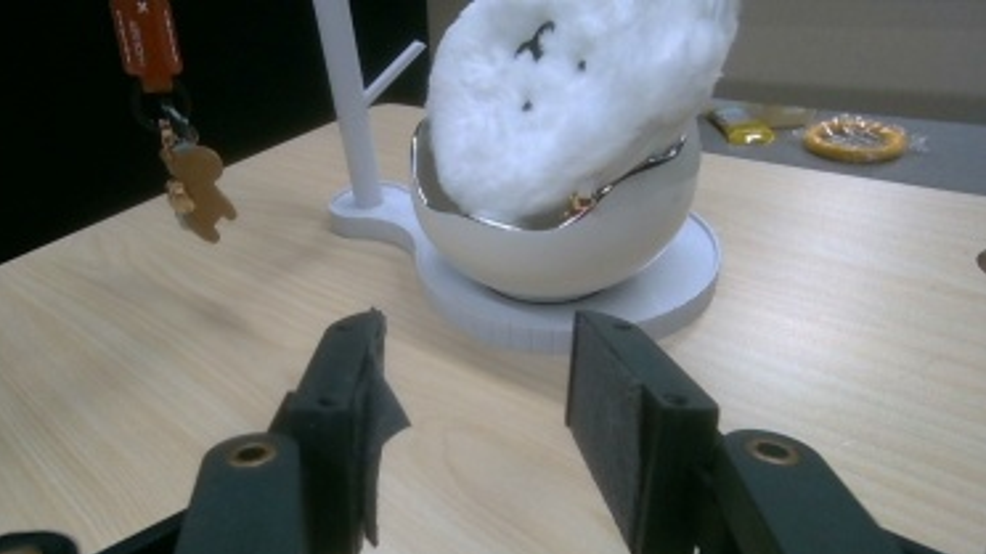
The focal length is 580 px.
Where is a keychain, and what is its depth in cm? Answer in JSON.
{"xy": [197, 160], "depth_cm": 28.6}
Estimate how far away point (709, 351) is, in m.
0.267
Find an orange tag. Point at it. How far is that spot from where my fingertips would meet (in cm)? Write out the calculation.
Where the fingertips would meet: pixel (471, 351), depth ~ 11.2 cm
Orange tag: pixel (139, 54), depth ~ 26.0 cm
Forward = object depth - fingertip depth = 26.0 - 11.2 = 14.8 cm
Right of the fingertips ~ -13.9 cm
Down from the fingertips ~ -12.6 cm
Total distance = sqrt(forward**2 + right**2 + down**2) = sqrt(14.8**2 + (-13.9)**2 + (-12.6)**2) = 23.9 cm
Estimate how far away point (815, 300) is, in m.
0.288
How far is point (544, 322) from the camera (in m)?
0.275
